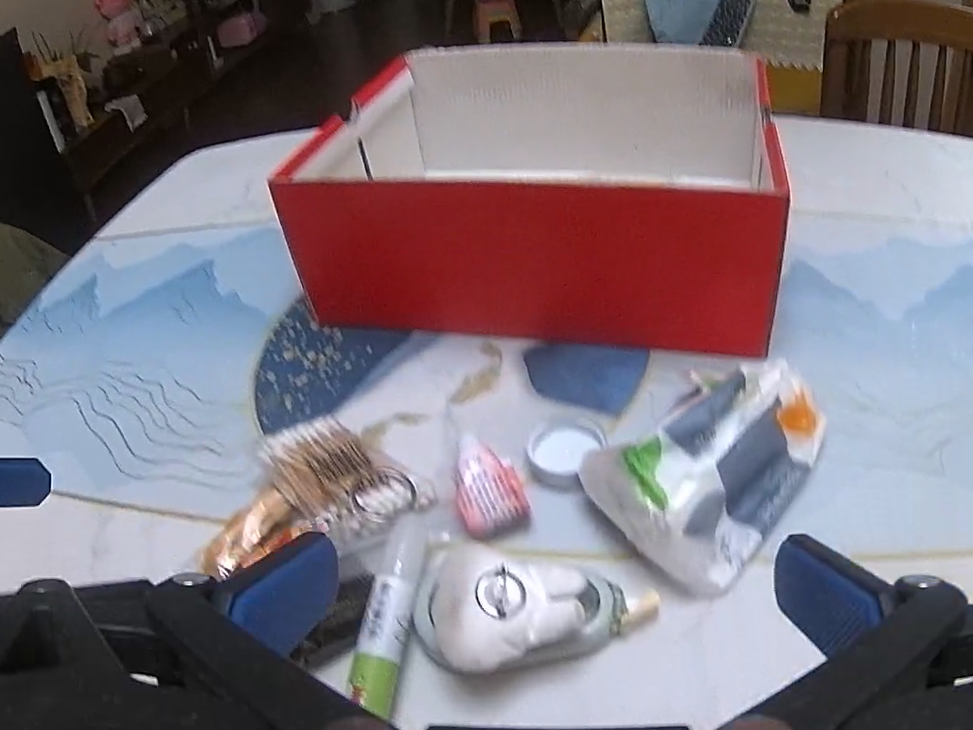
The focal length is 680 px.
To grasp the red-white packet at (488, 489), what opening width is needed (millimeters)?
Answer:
approximately 32 mm
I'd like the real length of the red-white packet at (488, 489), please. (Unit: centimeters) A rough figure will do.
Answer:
approximately 5 cm
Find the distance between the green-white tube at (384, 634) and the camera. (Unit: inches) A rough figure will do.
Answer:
approximately 10 in
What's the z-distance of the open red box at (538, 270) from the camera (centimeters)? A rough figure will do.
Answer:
approximately 35 cm
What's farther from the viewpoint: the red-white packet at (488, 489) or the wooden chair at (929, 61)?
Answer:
the wooden chair
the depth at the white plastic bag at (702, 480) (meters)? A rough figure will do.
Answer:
approximately 0.26 m
